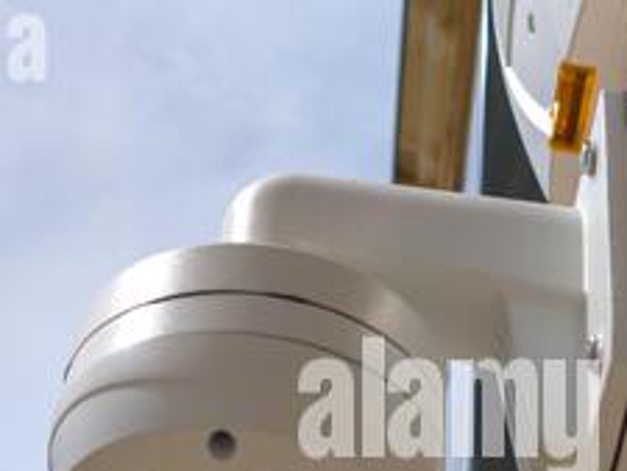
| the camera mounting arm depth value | 99 cm |
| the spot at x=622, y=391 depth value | 90 cm |
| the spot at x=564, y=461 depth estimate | 96 cm |
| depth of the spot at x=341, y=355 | 90 cm |
